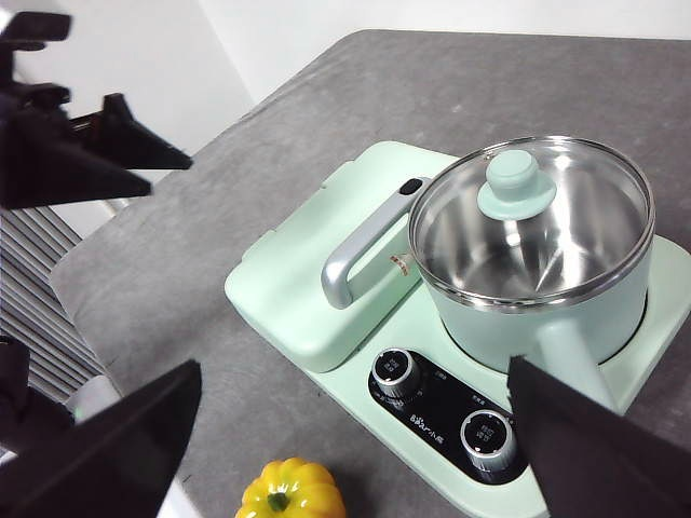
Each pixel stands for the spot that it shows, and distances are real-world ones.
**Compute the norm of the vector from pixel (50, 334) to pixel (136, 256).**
About 41.0 inches.

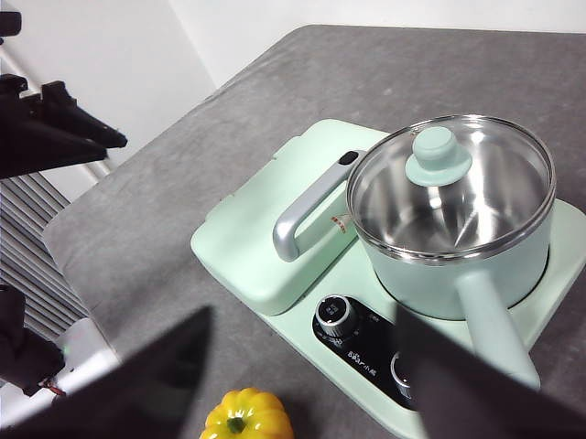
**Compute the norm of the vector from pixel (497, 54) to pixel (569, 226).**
About 16.3 inches.

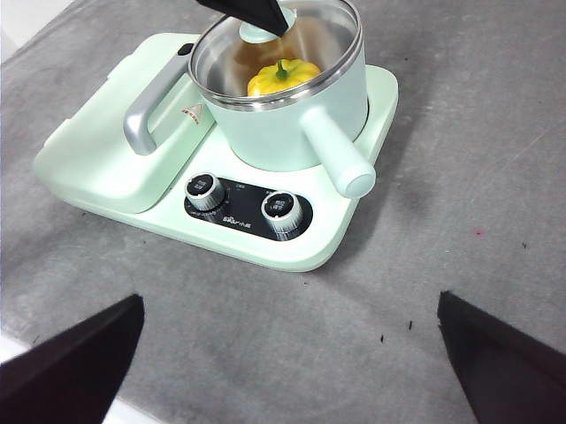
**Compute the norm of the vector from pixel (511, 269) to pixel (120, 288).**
About 14.8 inches.

